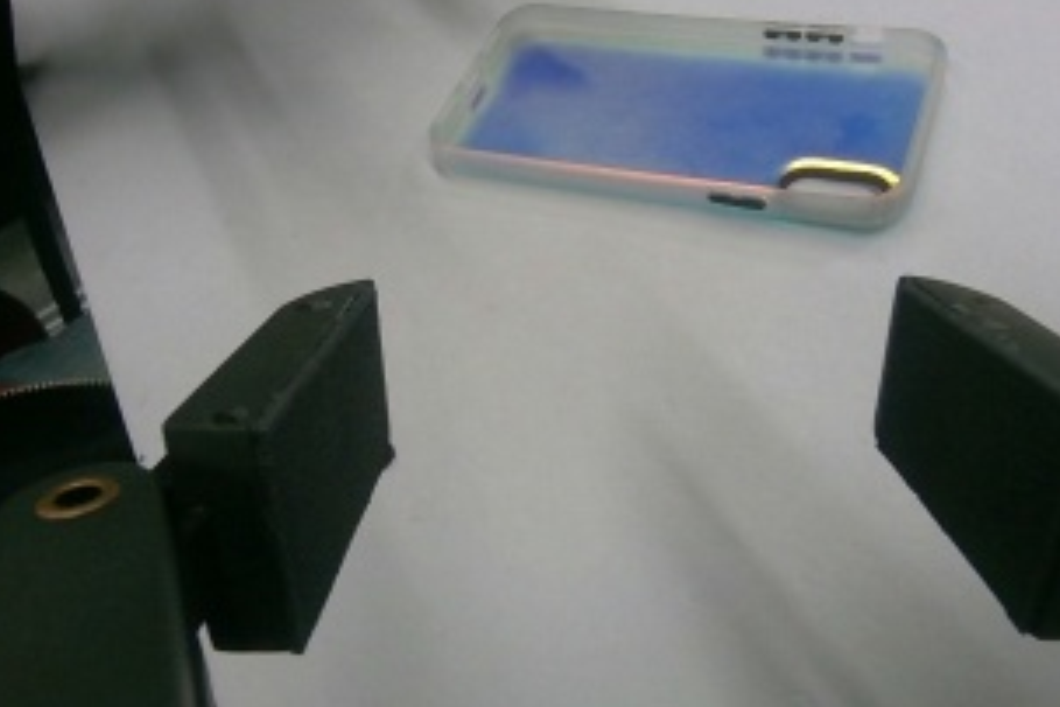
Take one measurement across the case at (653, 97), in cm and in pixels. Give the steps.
True span ≈ 15.3 cm
Edge pixels: (468, 71), (926, 136)
Apparent span = √((926 − 468)² + (136 − 71)²) = 463 px
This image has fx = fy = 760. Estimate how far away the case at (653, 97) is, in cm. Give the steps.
Distance = focal length × true span / apparent span = 760 × 15.3 / 463 = 25.1 cm
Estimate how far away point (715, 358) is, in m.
0.19
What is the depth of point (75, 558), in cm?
6.1
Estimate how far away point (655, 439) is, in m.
0.18
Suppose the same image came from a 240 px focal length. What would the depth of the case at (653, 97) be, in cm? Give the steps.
Distance = focal length × true span / apparent span = 240 × 15.3 / 463 = 7.9 cm
